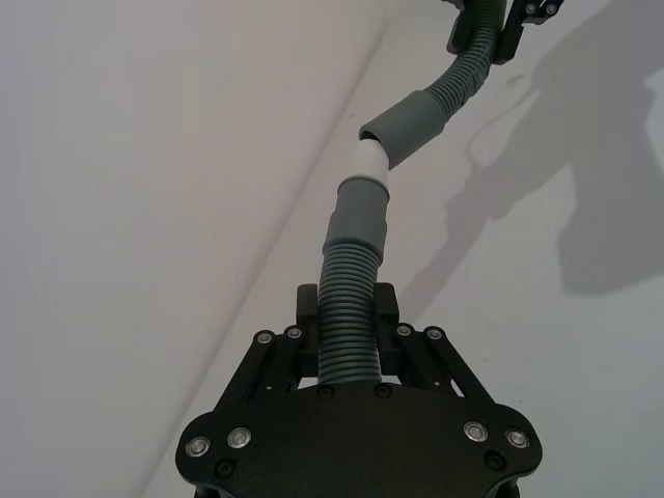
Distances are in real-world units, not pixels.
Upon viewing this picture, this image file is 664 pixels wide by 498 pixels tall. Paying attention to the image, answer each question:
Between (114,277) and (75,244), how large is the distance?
0.163 ft

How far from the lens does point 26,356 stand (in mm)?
365

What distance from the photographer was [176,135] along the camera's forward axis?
1.530 ft

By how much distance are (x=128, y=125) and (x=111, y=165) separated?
0.047 meters

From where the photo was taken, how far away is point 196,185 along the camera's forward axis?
0.484 m

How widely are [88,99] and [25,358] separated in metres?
0.251

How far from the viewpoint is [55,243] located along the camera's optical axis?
0.380m

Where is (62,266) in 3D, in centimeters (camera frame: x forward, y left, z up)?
(38.4, 25.5, -1.5)

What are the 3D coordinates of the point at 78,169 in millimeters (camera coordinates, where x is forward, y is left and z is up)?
(393, 245, 79)

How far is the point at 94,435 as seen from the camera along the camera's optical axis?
0.407 meters

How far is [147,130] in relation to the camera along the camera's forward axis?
1.447 ft

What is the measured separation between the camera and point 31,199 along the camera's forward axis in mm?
366

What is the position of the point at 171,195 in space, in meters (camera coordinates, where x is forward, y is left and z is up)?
(0.462, 0.181, 0.063)

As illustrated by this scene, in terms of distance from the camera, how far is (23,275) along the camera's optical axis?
0.363 m

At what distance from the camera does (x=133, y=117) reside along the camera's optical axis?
0.429m
